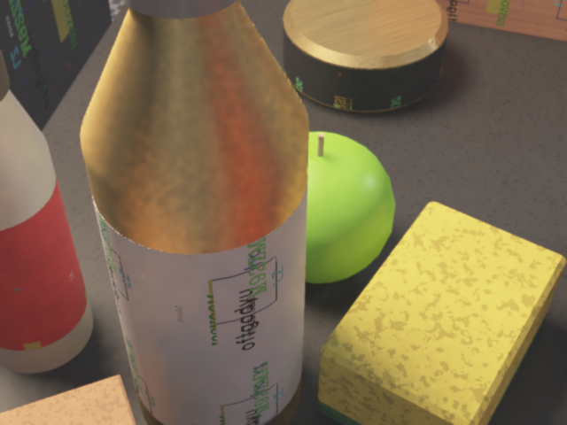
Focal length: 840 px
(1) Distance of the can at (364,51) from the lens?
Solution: roughly 410 millimeters
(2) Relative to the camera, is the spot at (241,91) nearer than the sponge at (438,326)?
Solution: yes
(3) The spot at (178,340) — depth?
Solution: roughly 248 millimeters
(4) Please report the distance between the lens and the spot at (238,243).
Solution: roughly 220 millimeters
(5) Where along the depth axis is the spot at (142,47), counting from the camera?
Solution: roughly 196 millimeters
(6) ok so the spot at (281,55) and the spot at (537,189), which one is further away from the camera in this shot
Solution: the spot at (281,55)
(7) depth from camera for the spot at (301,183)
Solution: roughly 229 millimeters
